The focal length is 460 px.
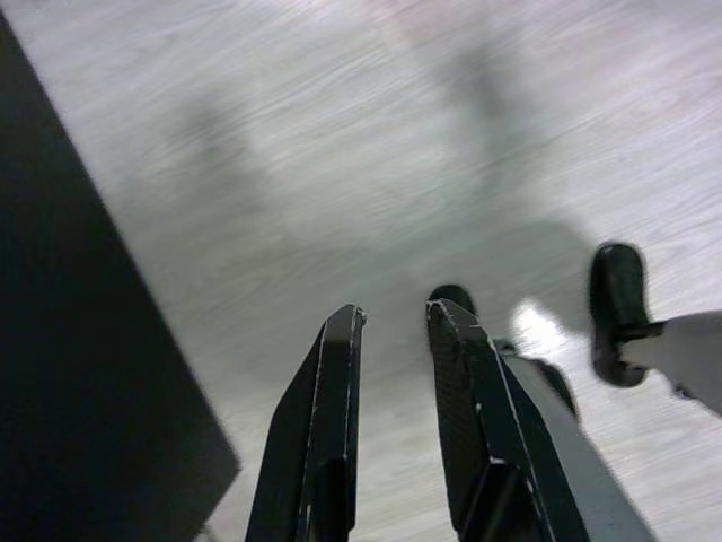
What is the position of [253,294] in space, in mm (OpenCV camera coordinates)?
(-163, 36, 670)

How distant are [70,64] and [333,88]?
0.391 metres

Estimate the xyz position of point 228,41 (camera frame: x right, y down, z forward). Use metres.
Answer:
(-0.192, -0.320, 0.642)

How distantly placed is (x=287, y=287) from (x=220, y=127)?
24.7 centimetres

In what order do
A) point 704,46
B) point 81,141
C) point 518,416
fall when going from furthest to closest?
point 81,141, point 704,46, point 518,416

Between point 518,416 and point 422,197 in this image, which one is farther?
point 422,197

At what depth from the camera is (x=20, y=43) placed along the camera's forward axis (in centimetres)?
66.7

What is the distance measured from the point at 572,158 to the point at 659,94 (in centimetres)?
13.2

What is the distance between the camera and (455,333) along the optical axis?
0.294ft

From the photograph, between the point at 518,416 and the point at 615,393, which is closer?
the point at 518,416

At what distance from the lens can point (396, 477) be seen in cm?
67.5

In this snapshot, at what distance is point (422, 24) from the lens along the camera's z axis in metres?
0.615

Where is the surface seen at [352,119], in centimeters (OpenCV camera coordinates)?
(-1.7, -20.7, 63.5)

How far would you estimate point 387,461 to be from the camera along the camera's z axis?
2.211 feet

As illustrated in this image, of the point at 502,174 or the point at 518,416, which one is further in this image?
the point at 502,174

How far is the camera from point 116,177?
673mm

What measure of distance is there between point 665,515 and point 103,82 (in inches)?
40.04

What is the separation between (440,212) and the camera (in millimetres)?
635

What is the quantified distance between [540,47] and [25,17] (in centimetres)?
73.2

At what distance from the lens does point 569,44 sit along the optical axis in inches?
23.52

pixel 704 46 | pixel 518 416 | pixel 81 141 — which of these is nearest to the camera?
pixel 518 416

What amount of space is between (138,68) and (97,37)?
0.075 meters

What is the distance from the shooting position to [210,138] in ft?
2.154
